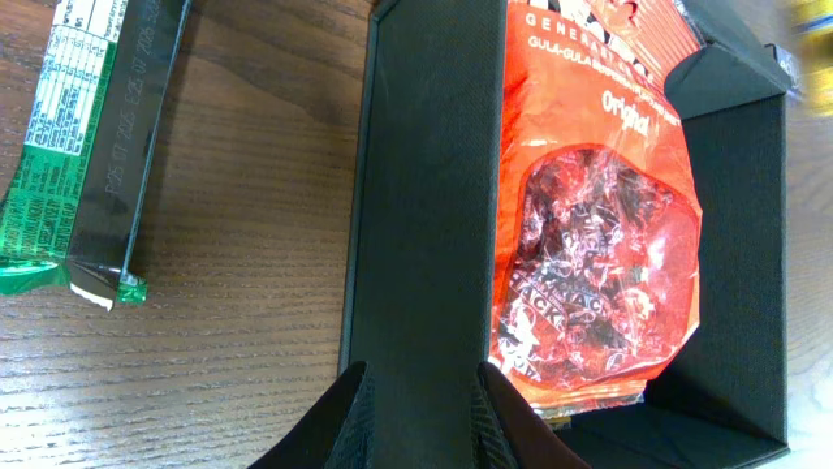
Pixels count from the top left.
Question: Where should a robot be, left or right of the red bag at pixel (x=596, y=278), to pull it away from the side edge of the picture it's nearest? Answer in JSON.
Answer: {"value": "left"}

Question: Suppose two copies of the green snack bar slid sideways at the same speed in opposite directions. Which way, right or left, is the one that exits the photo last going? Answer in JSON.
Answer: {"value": "right"}

